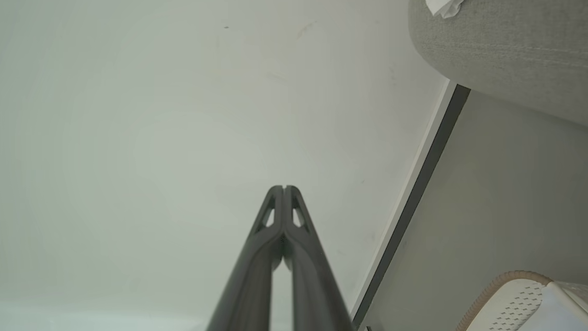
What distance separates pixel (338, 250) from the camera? 842 mm.
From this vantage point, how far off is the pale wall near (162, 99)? 581 mm.
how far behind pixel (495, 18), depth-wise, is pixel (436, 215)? 505 mm.
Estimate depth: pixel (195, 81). 570 mm.
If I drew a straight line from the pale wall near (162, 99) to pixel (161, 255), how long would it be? 510 mm.
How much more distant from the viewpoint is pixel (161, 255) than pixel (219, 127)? 176 mm.
